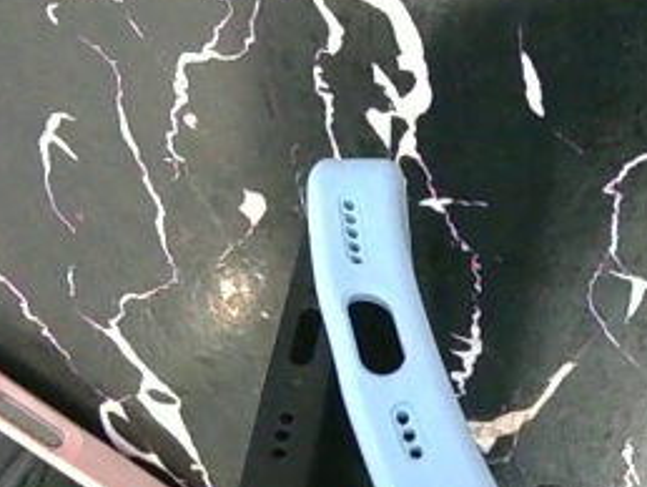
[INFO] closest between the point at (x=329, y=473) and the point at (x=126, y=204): The point at (x=329, y=473).
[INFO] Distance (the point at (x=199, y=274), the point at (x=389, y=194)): 8.3 cm.
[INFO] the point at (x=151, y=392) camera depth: 23.2 cm.
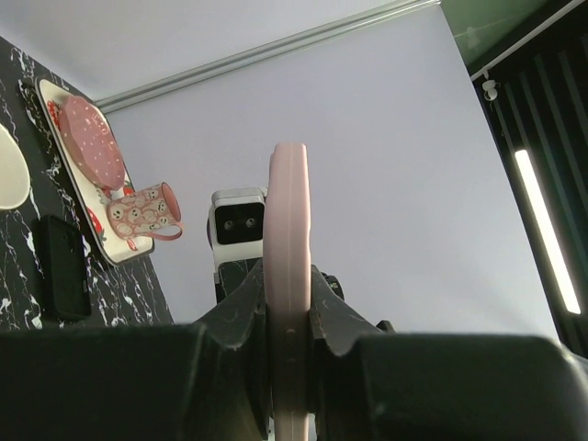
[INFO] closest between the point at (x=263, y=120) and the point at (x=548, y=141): The point at (x=263, y=120).
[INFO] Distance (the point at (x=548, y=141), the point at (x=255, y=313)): 262.6 cm.
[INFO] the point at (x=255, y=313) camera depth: 8.9 cm.
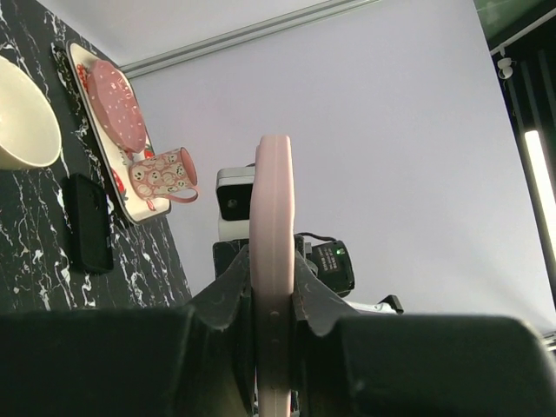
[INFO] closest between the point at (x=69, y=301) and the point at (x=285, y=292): The point at (x=285, y=292).
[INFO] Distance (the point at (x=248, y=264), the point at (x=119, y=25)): 80.4 cm.
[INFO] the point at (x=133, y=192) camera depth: 69.6 cm.
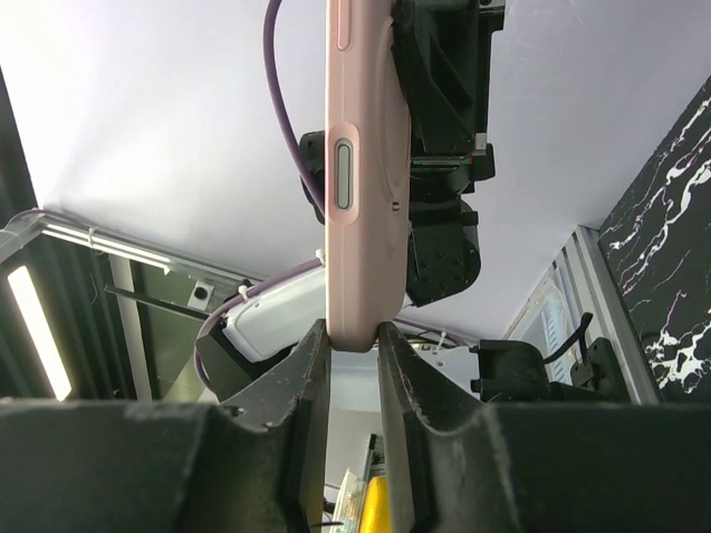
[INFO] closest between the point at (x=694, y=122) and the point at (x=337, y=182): The point at (x=337, y=182).
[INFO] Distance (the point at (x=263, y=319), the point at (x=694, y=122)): 48.2 cm.
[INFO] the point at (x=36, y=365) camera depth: 274.4 cm.
